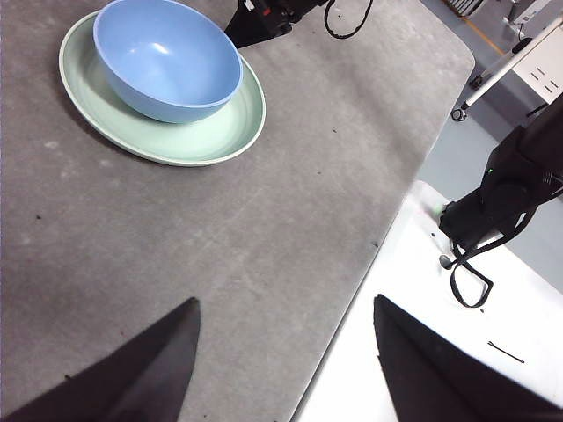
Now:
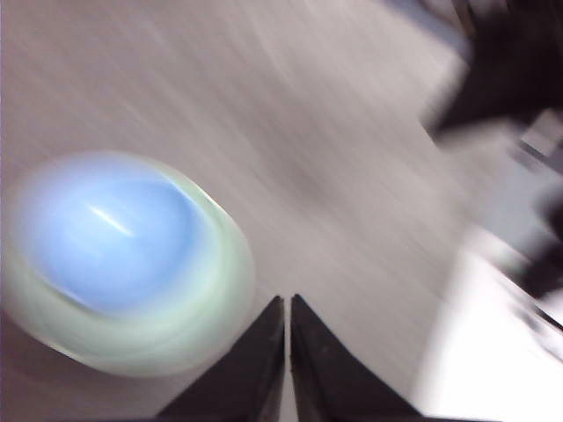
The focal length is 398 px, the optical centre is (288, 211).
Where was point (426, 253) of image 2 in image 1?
[365, 199]
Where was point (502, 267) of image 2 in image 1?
[436, 217]
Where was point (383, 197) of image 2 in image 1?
[328, 137]
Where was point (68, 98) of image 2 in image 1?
out of view
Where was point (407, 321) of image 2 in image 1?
[342, 268]
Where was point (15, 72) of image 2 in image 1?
out of view
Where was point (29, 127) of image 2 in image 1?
out of view
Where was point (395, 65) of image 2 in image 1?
out of view
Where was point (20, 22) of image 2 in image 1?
out of view
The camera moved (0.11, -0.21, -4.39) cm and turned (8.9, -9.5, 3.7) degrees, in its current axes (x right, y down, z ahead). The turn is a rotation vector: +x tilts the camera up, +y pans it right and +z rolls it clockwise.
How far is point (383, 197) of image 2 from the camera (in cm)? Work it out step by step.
In image 1: (328, 137)
Lens distortion: small
With the camera's turn undone = (328, 137) rotated by (-8.9, 9.5, -3.7) degrees = (392, 194)
Parallax in x = 392 - 383 = 9 px, too small to triangulate
Depth by eye ≈ 54.4 cm
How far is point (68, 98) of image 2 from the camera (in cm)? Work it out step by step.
In image 1: out of view, so can't triangulate
Depth by eye ≈ 48.2 cm
